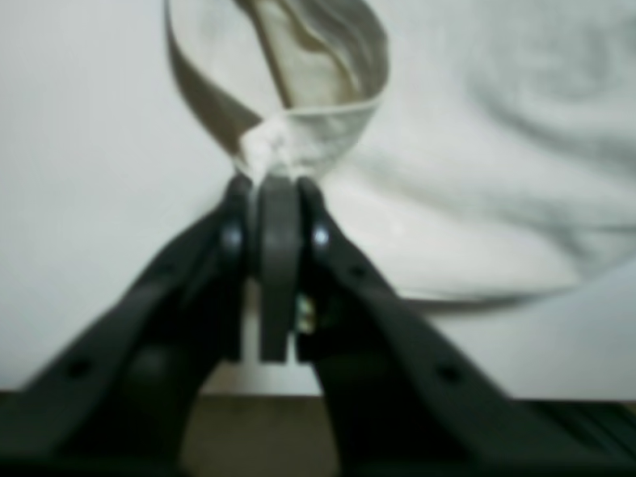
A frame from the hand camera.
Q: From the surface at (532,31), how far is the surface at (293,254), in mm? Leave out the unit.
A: 114
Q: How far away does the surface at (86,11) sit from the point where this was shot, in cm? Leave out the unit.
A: 12.2
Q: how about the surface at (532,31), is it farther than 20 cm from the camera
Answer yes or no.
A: no
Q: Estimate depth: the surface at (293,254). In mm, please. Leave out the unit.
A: 97
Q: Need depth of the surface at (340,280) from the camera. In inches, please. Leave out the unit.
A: 3.4
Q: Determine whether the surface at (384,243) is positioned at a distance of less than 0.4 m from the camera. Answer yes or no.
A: yes
